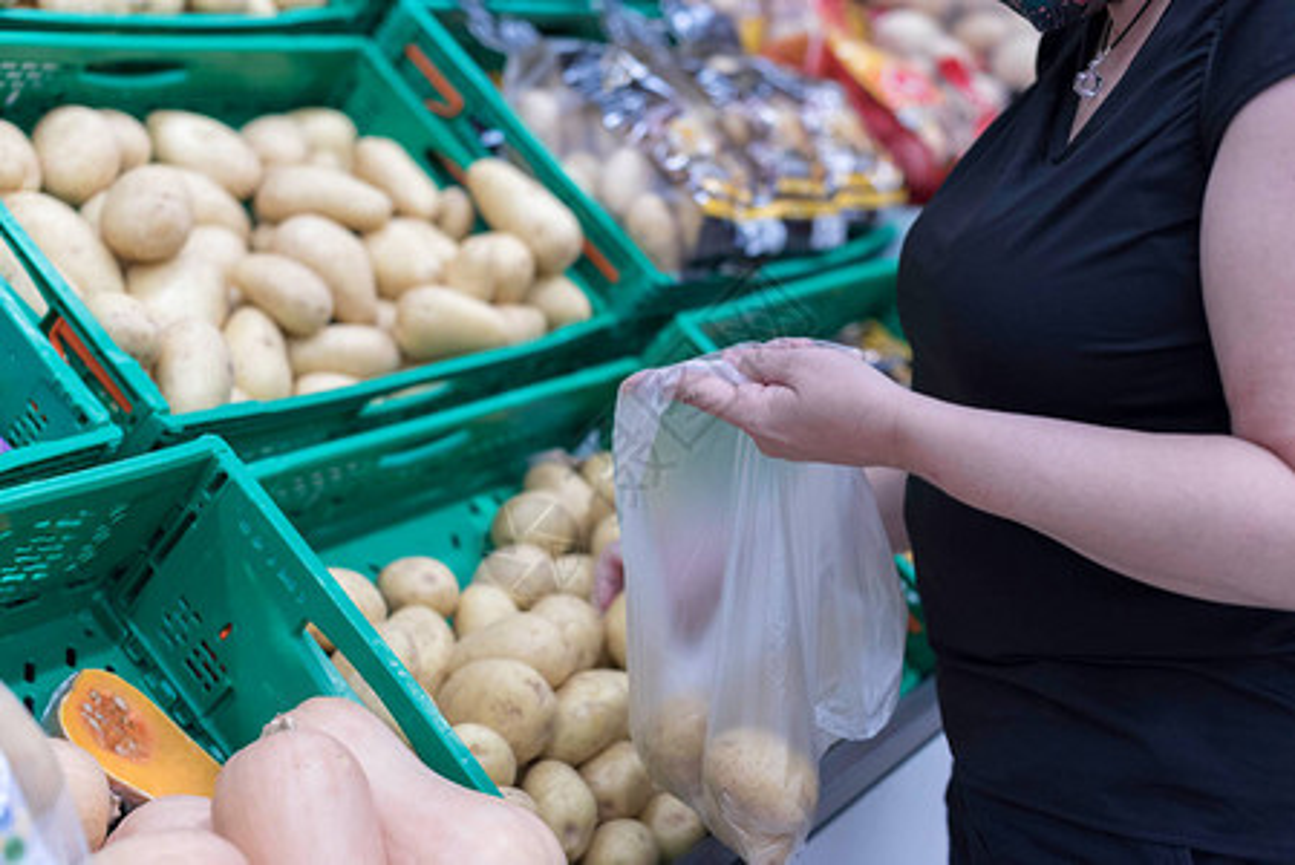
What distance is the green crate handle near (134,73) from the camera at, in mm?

About 1683 mm.

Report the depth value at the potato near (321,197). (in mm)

Around 1707 mm.

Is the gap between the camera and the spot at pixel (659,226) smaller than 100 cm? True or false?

False.

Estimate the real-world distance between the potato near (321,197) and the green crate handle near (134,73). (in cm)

Close to 19.4 cm.

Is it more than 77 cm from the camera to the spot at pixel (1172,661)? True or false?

True.

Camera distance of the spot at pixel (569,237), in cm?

Somewhere near 179.1 cm.

